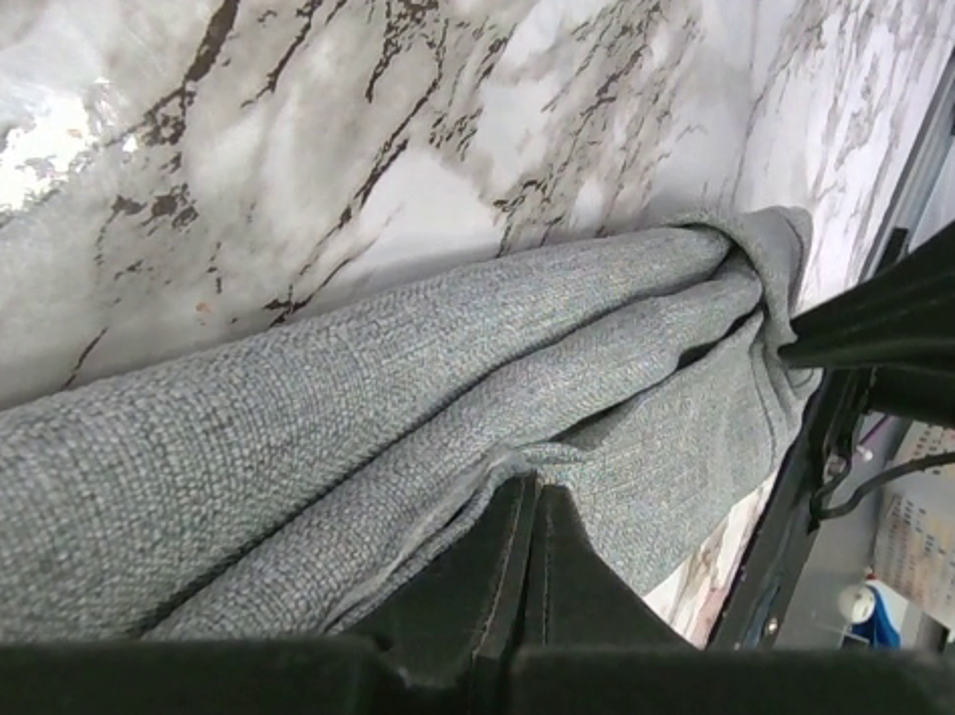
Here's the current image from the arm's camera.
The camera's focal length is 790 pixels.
the cloth at 253,487 side relative to gripper (left/right) = left
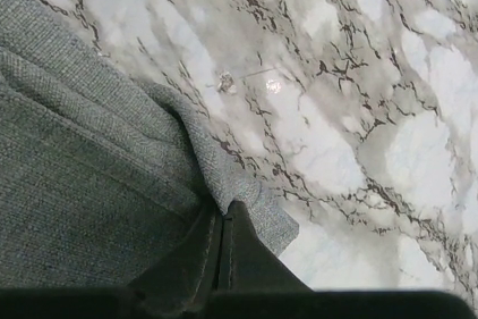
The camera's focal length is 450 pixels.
the cloth at 33,168 side relative to gripper (left/right) = left
